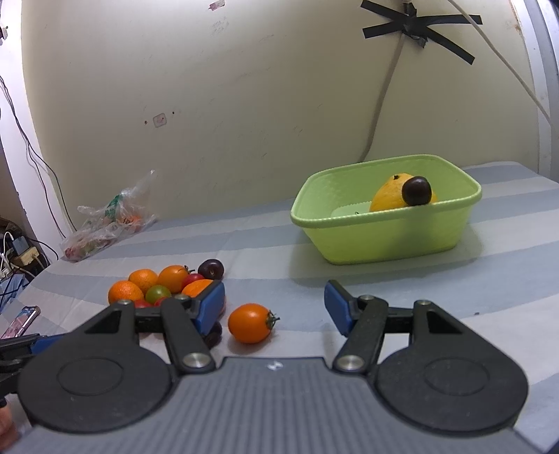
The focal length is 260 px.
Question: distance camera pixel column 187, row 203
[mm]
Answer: approx. 539 mm

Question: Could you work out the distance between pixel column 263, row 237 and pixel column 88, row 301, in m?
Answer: approx. 0.271 m

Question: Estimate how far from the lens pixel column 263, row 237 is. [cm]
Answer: approx. 33.0 cm

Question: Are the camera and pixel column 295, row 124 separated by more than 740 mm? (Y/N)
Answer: N

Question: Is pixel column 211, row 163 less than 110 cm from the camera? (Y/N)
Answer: Y

